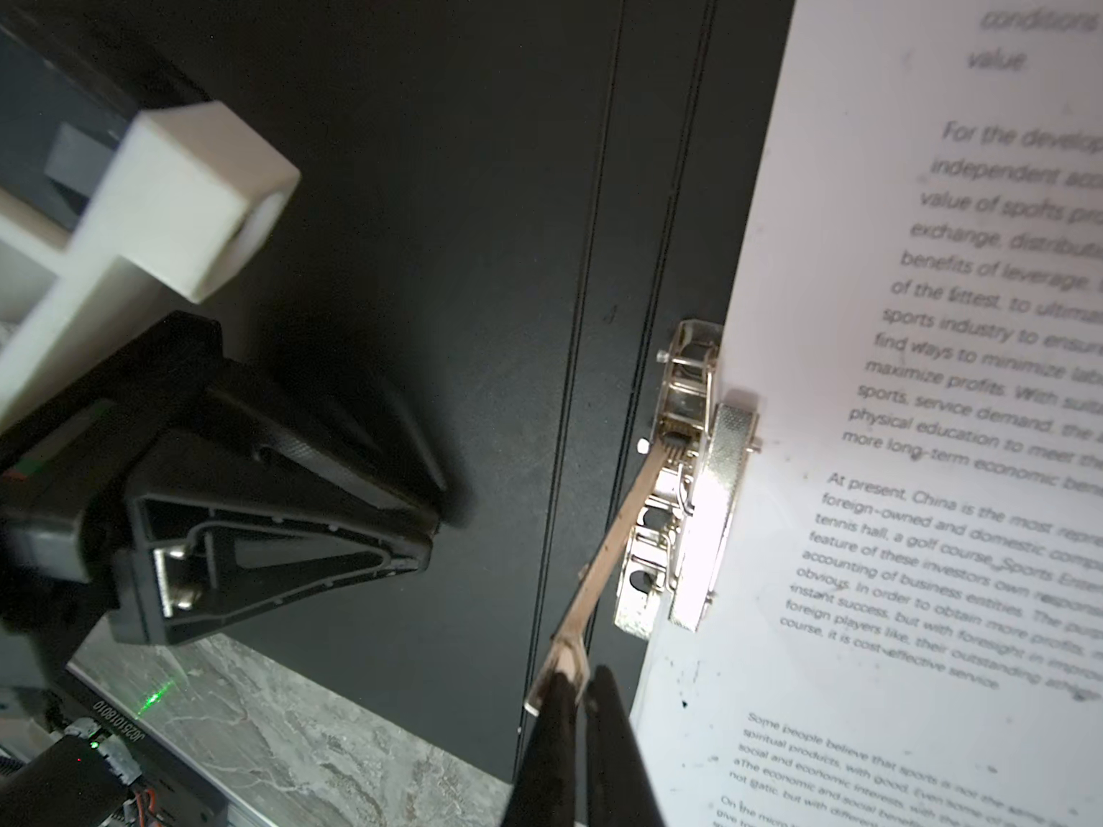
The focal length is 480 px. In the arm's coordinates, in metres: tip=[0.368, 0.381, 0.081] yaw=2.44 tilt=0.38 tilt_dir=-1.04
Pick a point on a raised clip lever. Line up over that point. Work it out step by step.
Raised clip lever: pixel (611, 552)
Going straight down, the gripper lands at: (638, 536)
Error right in the image ~ -0.001 m
Error up in the image ~ 0.012 m, after correcting for the viewing angle (in raw pixels, the point is below the landing spot)
Image right, in the arm's axes = (cos(yaw), sin(yaw)) = (cos(2.44), sin(2.44)) = (-0.764, 0.645)
Image up, in the arm's axes = (-sin(yaw), cos(yaw)) = (-0.645, -0.764)
Move = error right * image right + error up * image up = -0.001 * (-0.764, 0.645) + 0.012 * (-0.645, -0.764) = (-0.007, -0.010) m
Target = tip + move = (0.368, 0.381) + (-0.007, -0.010) = (0.361, 0.371) m
Distance to move = sqrt((-0.007)**2 + (-0.010)**2) = 0.012 m
Lined up already (within 0.02 m)? 0.012 < 0.02, so yes
